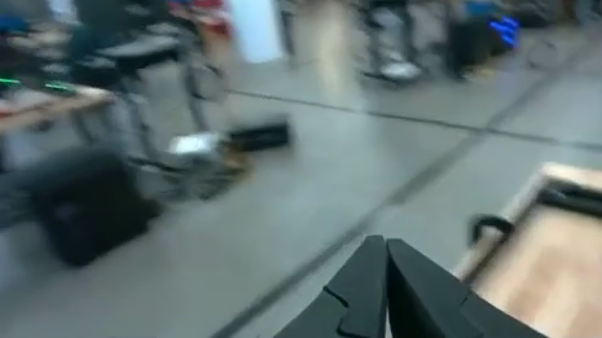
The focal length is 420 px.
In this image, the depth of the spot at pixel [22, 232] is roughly 2.86 m.
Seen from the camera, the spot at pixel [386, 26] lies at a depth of 4.00 m.
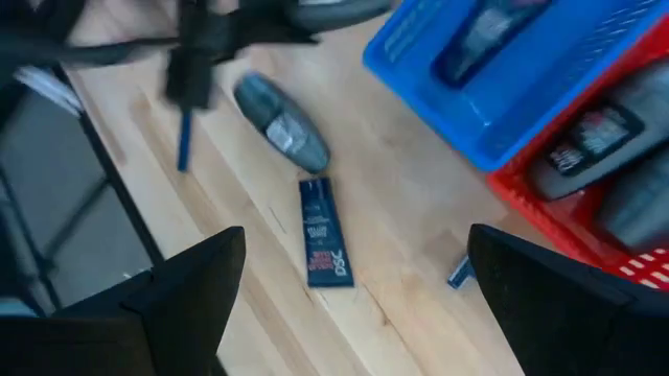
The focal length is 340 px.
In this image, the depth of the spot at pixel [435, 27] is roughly 0.26 m.
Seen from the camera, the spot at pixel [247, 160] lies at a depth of 0.36 m.
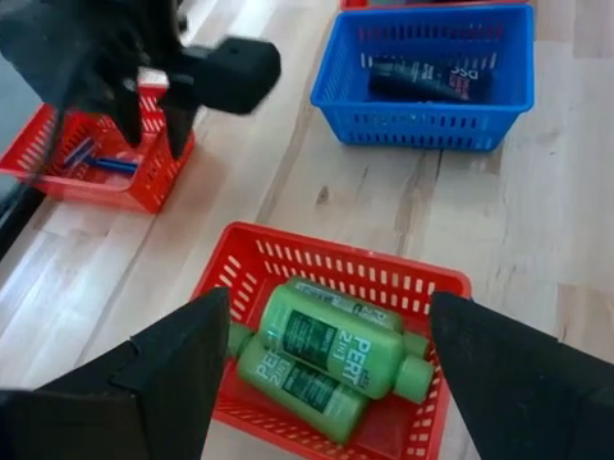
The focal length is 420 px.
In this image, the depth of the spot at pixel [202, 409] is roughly 0.08 m.
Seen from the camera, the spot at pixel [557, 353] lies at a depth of 0.07 m.
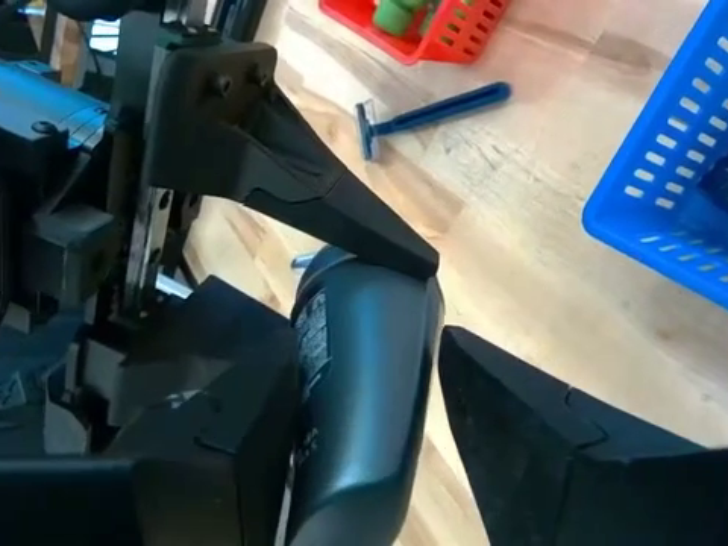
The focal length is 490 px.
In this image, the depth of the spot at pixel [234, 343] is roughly 0.16 m.
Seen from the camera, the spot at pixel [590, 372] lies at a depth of 0.25 m.
